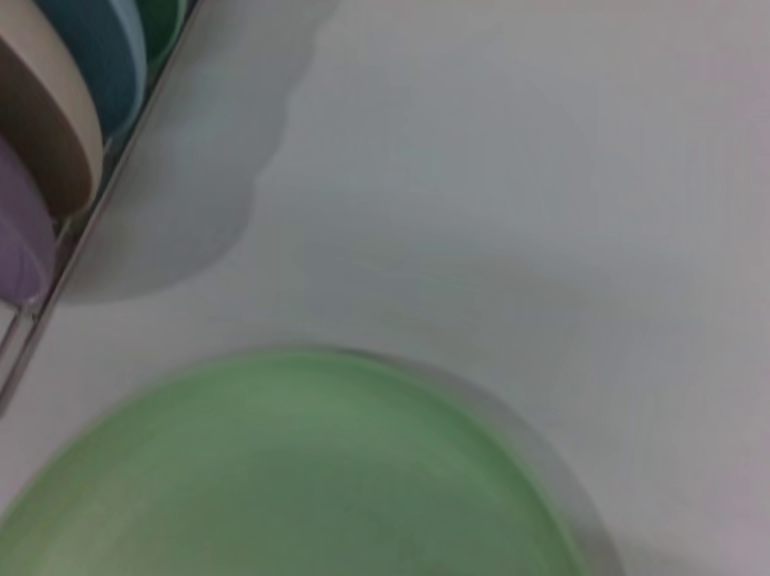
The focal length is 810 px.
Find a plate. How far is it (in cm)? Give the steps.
Location: (287, 495)
Edge pixels: (34, 480), (530, 480)
Span in the image = 530 − 34 = 496 px
Physical span ≈ 16.8 cm
Depth = focal length × physical span / span in the image = 810 × 16.8 / 496 = 27.4 cm
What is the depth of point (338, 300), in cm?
29.6
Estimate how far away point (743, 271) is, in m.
0.273
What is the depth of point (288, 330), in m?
0.295
